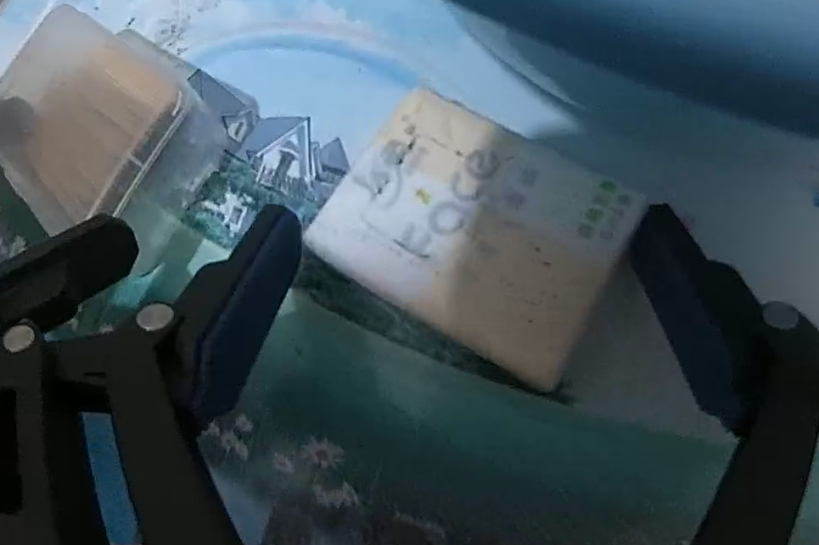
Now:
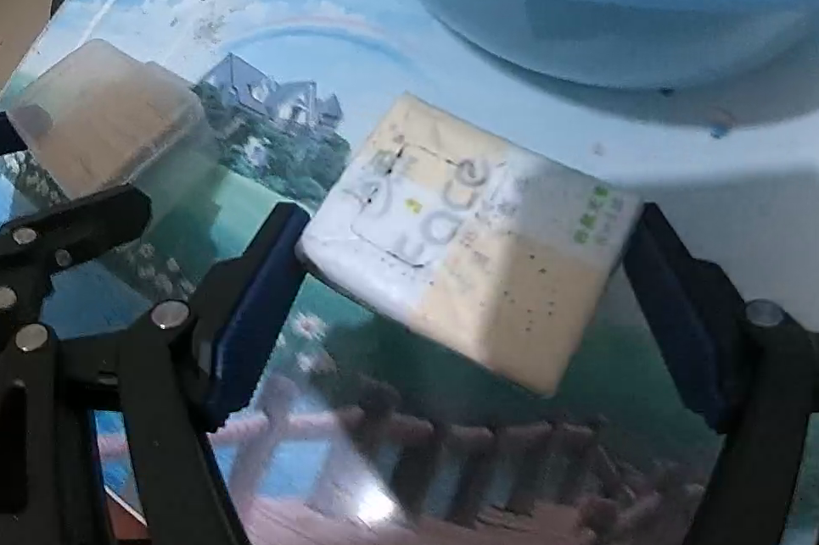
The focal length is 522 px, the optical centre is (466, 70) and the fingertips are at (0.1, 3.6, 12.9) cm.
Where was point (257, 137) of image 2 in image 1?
[236, 193]
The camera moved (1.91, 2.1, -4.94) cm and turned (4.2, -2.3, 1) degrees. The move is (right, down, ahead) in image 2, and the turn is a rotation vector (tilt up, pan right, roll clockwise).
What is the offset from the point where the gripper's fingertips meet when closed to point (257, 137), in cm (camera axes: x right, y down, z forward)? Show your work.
Match in image 1: (236, 193)
Lens distortion: large, but it mostly cancels out here
With the camera's turn undone = (236, 193) rotated by (-4.2, 2.3, -1) degrees = (259, 236)
Disparity in y = 236 - 137 = 99 px
Pixels from centre = 236 - 70 = 166 px
Depth = (focal length * move down - pixels from centre * move ahead) / disparity = (522 * 2.1 - 166 * (-4.94)) / 99 = (1096.2 - (-820.04)) / 99 = 1916.24 / 99 = 19.4 cm
Right of the camera ~ -8.3 cm
Down from the camera ~ 2.7 cm
Offset = (right, down, depth) - fingertips = (-8.3, 2.7, 19.4) - (0.1, 3.6, 12.9) = (-8.4, -0.9, 6.5) cm
Between the fingers? no
